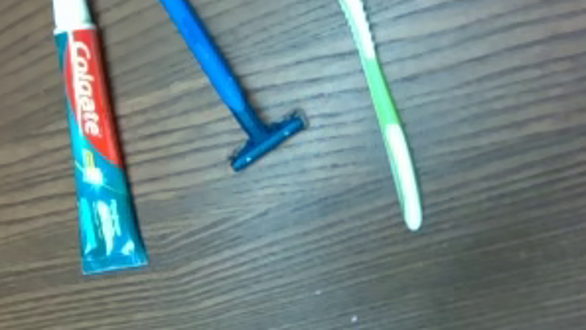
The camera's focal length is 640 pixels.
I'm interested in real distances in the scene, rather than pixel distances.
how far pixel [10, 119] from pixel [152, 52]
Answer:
92 millimetres
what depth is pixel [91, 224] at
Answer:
319 millimetres
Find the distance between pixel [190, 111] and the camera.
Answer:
326 millimetres
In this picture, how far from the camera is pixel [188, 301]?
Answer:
329 millimetres
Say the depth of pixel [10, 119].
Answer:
342 millimetres
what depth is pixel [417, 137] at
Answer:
310 millimetres
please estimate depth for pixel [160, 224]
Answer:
330 millimetres
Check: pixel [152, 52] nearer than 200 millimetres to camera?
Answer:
nope
